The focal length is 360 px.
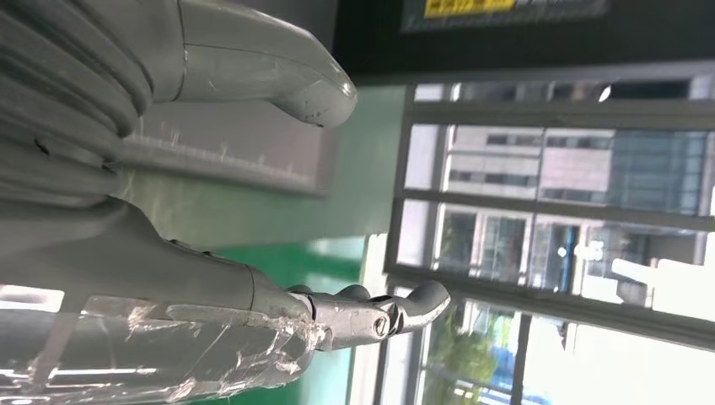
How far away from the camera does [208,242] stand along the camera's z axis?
0.383 metres

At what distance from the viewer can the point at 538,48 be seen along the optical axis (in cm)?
38.1

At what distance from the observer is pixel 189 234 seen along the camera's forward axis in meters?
0.359
